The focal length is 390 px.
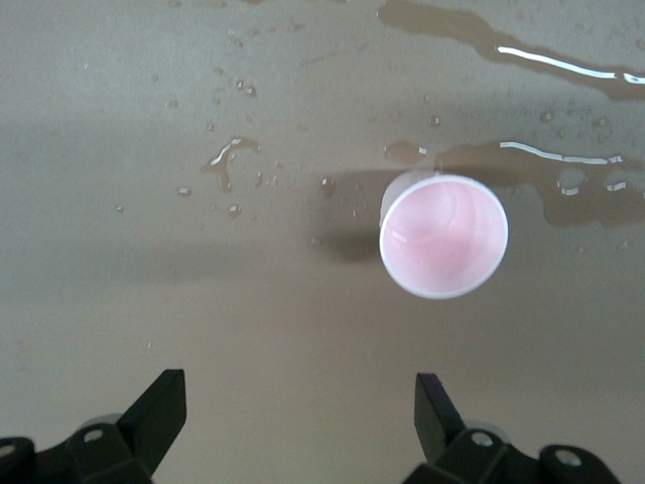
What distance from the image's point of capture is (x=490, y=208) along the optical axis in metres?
0.24

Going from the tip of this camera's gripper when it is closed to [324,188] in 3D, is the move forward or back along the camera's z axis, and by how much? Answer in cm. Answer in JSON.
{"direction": "forward", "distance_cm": 14.7}

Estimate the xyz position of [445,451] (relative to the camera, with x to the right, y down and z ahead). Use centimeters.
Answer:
(3.1, 5.3, 10.1)

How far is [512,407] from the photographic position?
38.4 centimetres

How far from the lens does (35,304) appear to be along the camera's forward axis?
358 mm

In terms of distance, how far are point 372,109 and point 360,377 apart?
0.24 m

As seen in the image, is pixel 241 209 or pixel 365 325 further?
pixel 365 325

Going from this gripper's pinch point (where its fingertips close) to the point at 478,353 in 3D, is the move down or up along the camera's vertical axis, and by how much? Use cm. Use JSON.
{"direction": "down", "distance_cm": 3.8}

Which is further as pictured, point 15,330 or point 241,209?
point 15,330

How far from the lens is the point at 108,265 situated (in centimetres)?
34.2

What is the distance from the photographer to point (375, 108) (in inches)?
11.34

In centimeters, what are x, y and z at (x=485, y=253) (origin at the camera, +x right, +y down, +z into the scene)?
(10.3, 0.5, 25.1)

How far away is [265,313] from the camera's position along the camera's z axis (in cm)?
35.4

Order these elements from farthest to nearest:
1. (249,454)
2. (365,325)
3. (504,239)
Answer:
(249,454) → (365,325) → (504,239)

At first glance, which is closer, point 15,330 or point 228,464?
point 15,330

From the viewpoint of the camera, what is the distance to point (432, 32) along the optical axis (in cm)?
26.9

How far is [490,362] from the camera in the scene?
36.6 cm

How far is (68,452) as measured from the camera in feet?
0.32

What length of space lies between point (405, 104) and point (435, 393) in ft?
0.72

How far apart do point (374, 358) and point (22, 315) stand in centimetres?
33.3

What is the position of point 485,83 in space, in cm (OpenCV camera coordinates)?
(11.5, -11.7, 27.9)

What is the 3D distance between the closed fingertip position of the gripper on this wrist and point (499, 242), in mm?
154

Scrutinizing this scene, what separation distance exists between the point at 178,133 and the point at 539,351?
367 mm

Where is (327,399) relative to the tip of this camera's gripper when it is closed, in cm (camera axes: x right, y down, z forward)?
(1.2, 9.0, 22.3)

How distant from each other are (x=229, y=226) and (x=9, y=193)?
18.3cm

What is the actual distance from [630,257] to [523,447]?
22.0 centimetres

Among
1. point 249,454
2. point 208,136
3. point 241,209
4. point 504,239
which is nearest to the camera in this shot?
point 504,239
